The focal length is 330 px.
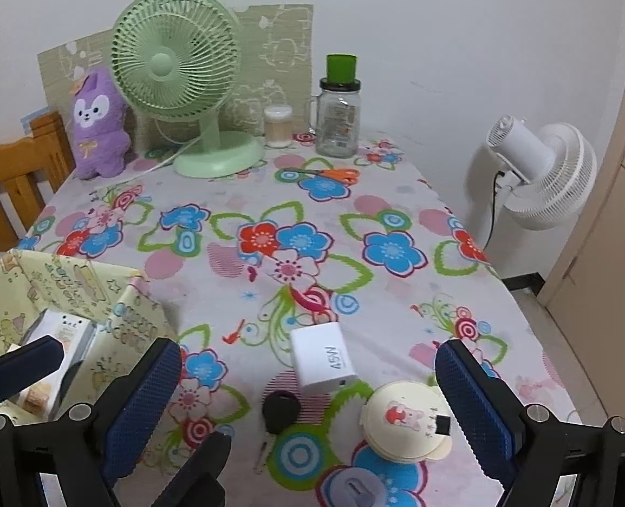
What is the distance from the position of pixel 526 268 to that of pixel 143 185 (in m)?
1.364

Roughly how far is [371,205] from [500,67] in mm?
564

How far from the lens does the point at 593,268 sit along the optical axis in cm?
92.5

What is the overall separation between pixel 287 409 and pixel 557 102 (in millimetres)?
1026

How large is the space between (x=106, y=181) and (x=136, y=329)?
457 millimetres

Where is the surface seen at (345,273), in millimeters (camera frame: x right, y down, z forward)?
(37, 22, 371)

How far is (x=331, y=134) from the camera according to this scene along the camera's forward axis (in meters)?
0.559

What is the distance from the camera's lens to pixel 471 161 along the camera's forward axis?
0.807 meters

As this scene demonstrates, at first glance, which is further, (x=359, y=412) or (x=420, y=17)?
(x=420, y=17)

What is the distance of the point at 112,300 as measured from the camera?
253mm

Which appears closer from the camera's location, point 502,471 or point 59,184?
point 502,471

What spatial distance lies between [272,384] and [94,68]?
68.1cm

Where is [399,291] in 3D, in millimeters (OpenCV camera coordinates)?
(94, 41, 352)

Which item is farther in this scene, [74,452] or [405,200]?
[405,200]

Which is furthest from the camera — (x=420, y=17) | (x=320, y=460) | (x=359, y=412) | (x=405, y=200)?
(x=420, y=17)

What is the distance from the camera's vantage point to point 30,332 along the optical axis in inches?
10.66

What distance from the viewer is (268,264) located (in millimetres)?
381

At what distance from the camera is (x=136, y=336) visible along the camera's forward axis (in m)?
0.223

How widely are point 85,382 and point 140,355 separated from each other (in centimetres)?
6.5

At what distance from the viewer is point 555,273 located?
1129mm

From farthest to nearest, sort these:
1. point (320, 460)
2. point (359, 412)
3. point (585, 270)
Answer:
point (585, 270) → point (359, 412) → point (320, 460)

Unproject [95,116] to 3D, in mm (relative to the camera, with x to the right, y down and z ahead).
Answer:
(-407, -257, 491)

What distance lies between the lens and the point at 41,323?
0.286 meters
